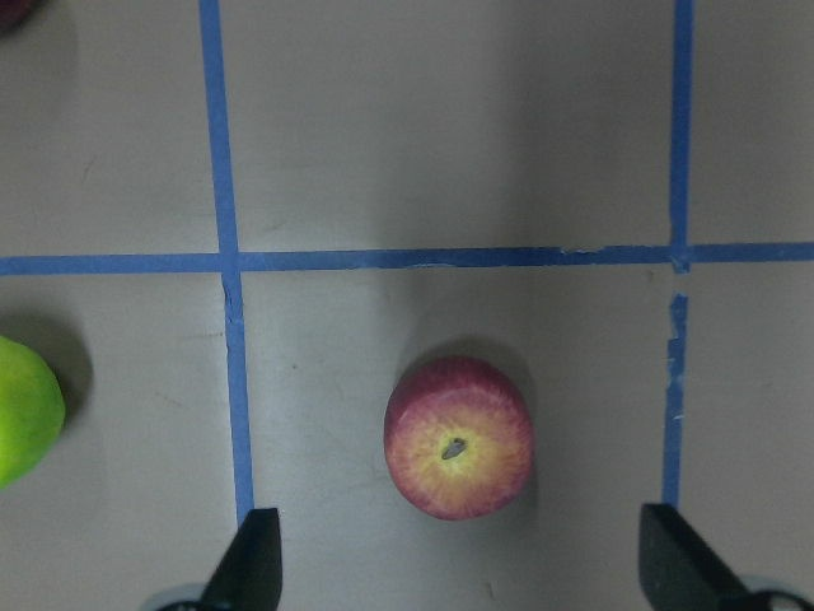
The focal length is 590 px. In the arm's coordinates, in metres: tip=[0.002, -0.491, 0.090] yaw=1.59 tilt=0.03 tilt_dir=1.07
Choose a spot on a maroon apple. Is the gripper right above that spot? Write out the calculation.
Maroon apple: pixel (459, 435)
Spot straight below the gripper: (435, 414)
Gap right in the image ≈ 0.010 m
Gap up in the image ≈ -0.009 m
Image right, in the arm's axes = (cos(yaw), sin(yaw)) = (cos(1.59), sin(1.59)) = (-0.019, 1.000)
Image up, in the arm's axes = (-sin(yaw), cos(yaw)) = (-1.000, -0.019)
Move = gap right · image right + gap up · image up = 0.010 · (-0.019, 1.000) + (-0.009) · (-1.000, -0.019) = (0.009, 0.010) m
Target = tip + move = (0.002, -0.491) + (0.009, 0.010) = (0.011, -0.481) m
Length of the move = √(0.009² + 0.010²) = 0.013 m
Lined up (within 0.02 m)? 0.013 < 0.02, so yes
